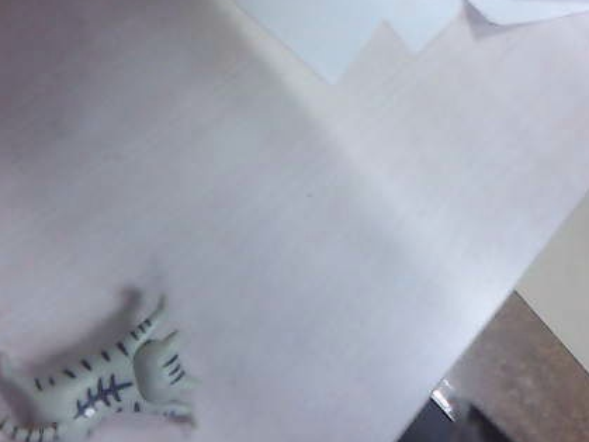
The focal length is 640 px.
the striped doll at (97, 386) range from camera: 0.187 metres.
pixel (571, 376) range from camera: 1.131 metres.
pixel (437, 178) range from camera: 0.252 metres.
pixel (149, 420) range from camera: 0.206 metres.
pixel (78, 49) range from camera: 0.210 metres.
pixel (180, 10) range from camera: 0.224 metres.
